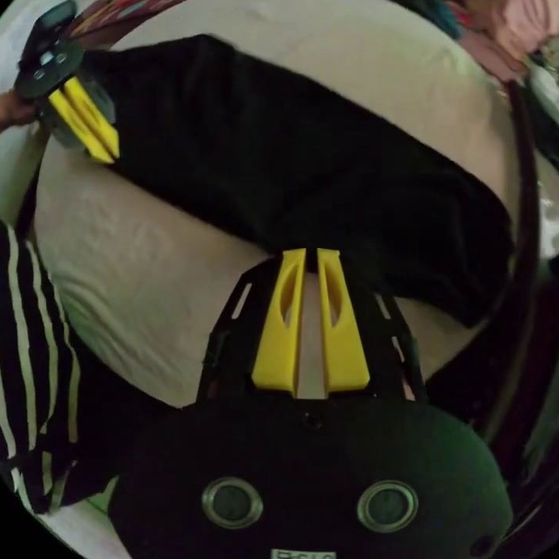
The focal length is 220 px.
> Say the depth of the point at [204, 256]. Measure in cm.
28.2 cm
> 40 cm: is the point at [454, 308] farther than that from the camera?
no
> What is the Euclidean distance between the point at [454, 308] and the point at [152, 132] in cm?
55.0 cm
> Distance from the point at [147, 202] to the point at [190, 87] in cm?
21.9 cm
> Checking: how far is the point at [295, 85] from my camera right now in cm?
27.2 cm
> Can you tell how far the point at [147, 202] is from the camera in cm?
28.3 cm
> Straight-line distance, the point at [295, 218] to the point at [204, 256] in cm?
13.0 cm
